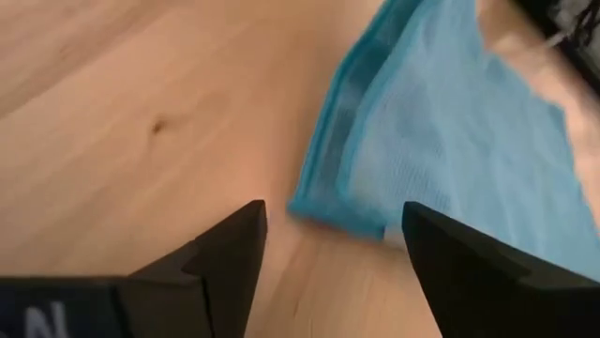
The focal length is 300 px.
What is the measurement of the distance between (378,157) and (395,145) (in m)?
0.01

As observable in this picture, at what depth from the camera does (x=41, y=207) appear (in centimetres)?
8.1

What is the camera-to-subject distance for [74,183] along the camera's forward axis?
8.7 cm

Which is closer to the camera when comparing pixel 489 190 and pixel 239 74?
pixel 239 74

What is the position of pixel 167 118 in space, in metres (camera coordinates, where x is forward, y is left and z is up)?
(0.108, 0.048, 0.018)

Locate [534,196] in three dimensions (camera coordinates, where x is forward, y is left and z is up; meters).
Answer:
(0.233, -0.182, -0.022)

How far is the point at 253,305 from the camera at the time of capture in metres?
0.10

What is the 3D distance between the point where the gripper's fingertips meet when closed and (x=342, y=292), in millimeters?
33

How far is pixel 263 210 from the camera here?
0.10m

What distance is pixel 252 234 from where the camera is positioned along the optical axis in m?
0.09

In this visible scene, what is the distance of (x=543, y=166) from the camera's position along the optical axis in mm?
258

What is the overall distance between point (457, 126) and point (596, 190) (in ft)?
0.84

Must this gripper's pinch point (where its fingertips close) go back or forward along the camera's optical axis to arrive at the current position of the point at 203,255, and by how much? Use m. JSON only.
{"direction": "back", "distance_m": 0.043}

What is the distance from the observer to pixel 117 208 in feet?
0.30

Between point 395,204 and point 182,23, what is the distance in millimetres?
122

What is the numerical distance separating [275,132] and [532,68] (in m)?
0.39

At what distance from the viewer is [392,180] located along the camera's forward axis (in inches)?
5.78

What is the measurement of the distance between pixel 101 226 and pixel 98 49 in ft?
0.20

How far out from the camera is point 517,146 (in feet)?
0.80

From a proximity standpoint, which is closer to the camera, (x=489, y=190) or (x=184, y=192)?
(x=184, y=192)

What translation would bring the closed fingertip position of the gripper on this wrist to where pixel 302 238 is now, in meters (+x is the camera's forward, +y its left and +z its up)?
(0.010, 0.010, -0.009)

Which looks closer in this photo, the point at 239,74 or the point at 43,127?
the point at 43,127

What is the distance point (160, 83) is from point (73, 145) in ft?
0.12

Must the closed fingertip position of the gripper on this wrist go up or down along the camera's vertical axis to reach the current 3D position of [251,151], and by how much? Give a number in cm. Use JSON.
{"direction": "up", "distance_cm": 2.5}

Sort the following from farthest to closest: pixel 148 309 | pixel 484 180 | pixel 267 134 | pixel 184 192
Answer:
1. pixel 484 180
2. pixel 267 134
3. pixel 184 192
4. pixel 148 309

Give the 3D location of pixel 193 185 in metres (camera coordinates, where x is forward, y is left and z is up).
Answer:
(0.104, 0.037, -0.006)

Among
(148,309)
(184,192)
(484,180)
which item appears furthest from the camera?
(484,180)
